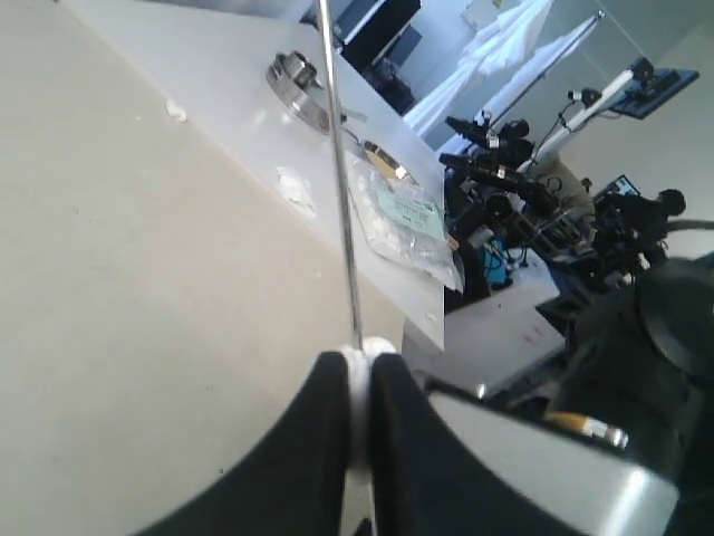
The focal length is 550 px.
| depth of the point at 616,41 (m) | 5.171 |
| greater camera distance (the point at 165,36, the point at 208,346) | point at 165,36 |
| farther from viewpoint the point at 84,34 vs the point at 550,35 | point at 550,35 |
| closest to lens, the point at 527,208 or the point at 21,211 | point at 21,211 |
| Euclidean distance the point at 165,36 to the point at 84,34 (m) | 0.213 |
